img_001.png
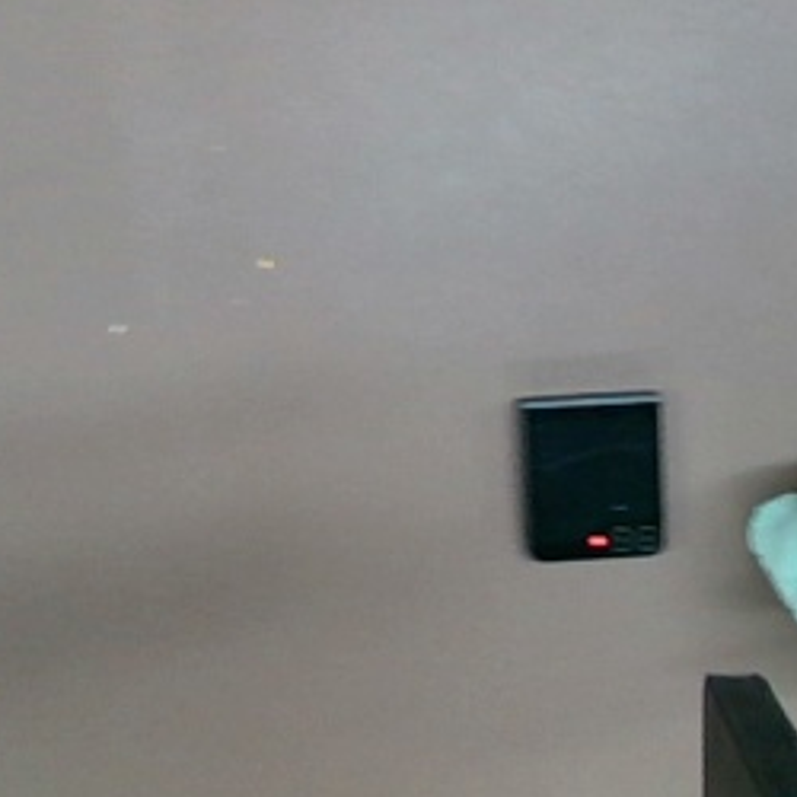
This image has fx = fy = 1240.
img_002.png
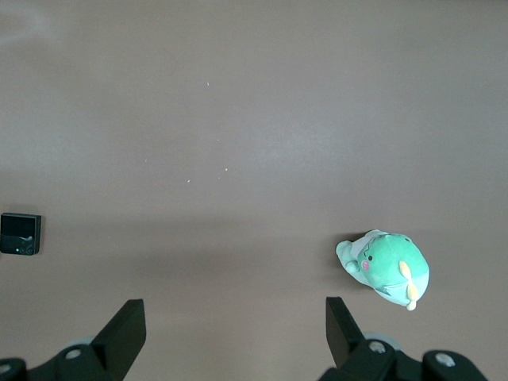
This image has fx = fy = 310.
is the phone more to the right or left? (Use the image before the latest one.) Right.
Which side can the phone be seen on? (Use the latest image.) Left.
